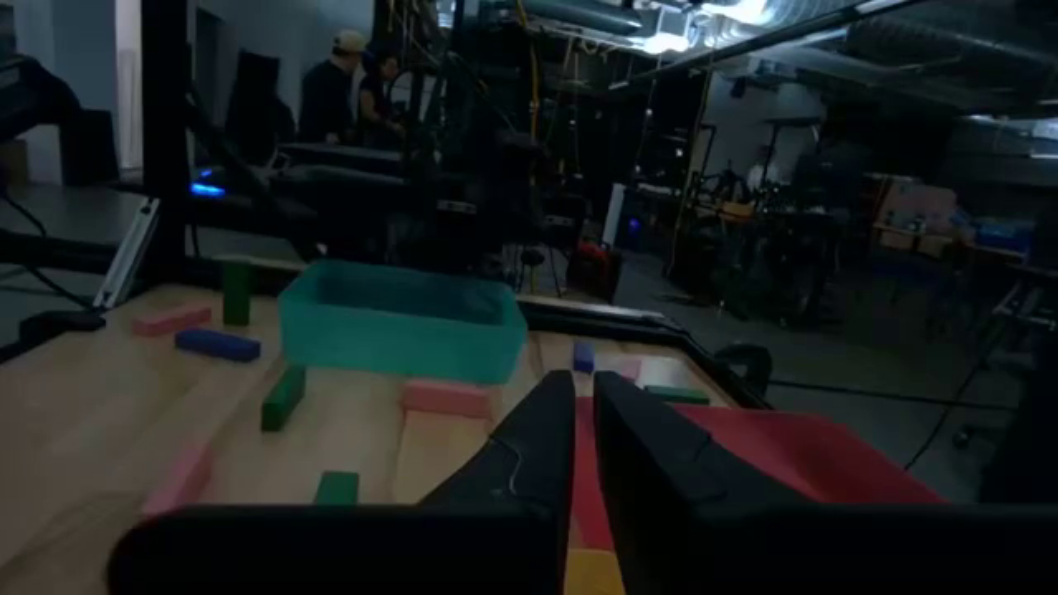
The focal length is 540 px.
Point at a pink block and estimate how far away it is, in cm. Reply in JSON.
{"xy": [435, 397], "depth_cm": 49.9}
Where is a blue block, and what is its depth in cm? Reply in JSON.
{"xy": [204, 341], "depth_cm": 52.6}
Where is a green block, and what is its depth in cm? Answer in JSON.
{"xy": [288, 390], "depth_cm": 45.4}
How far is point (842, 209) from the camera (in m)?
4.54
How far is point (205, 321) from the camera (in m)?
0.60
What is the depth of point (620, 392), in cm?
9.4
